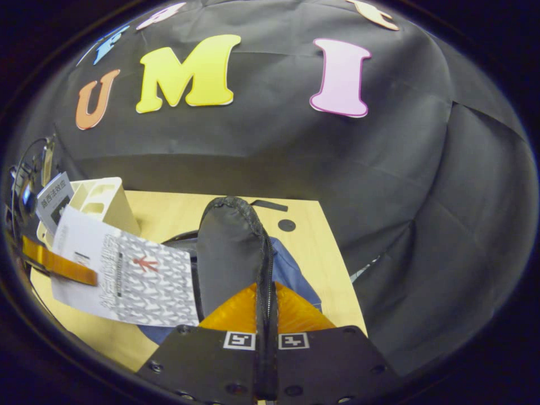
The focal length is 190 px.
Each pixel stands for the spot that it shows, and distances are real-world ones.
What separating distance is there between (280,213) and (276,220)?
0.143 feet

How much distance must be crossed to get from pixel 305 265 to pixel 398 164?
1.617 ft

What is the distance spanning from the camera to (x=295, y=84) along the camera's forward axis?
0.41m

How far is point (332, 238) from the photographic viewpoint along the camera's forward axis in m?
0.54

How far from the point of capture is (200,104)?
0.46m

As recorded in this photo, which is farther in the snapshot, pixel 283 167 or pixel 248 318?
pixel 283 167

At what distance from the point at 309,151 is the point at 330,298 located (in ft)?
1.52

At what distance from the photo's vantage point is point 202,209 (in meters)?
0.61

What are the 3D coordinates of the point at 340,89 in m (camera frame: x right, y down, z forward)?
(0.191, -0.353, 0.390)

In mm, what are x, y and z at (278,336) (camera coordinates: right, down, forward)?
(4, 67, 62)

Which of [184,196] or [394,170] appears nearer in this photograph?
[394,170]

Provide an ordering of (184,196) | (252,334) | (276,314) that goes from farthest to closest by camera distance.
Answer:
1. (184,196)
2. (276,314)
3. (252,334)

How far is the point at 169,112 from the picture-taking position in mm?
473

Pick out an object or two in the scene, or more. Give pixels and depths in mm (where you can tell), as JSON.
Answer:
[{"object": "schoolbag", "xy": [296, 270], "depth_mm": 360}, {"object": "desk", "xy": [167, 211], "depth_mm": 583}, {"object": "bookshelf", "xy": [105, 202]}]

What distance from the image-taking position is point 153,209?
0.58 meters

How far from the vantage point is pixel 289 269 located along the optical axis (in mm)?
361

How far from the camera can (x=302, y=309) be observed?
0.310ft

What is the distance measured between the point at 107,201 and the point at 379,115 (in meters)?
0.78
